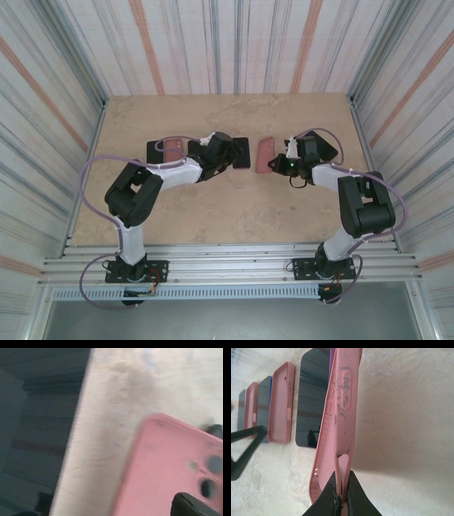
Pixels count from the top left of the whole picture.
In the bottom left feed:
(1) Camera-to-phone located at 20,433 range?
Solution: 16cm from the camera.
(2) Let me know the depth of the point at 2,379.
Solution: Around 15cm.
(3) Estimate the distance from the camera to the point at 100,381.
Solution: About 23cm from the camera.
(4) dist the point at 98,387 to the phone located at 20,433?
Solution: That's roughly 9cm.
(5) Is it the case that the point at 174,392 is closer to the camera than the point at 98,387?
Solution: nope
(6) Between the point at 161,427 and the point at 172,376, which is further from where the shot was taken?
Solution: The point at 172,376 is deeper.
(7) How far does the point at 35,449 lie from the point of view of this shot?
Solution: Close to 17cm.
